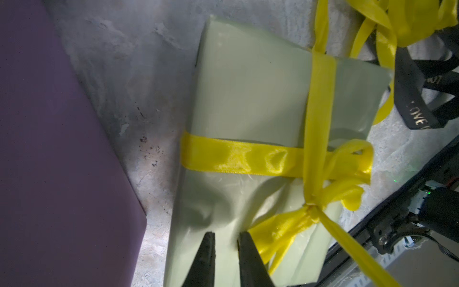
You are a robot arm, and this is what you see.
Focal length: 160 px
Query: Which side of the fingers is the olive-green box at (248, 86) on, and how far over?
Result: Roughly 0.5 inches right.
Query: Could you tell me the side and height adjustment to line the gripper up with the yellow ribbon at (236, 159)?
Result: Approximately 0.2 inches right and 1.4 inches up.
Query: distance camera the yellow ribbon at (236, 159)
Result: The camera is 4.0 inches from the yellow ribbon at (236, 159).
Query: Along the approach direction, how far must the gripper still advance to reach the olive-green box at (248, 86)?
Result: Roughly 1.4 inches ahead of the tips.
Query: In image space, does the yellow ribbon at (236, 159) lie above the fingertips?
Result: Yes.
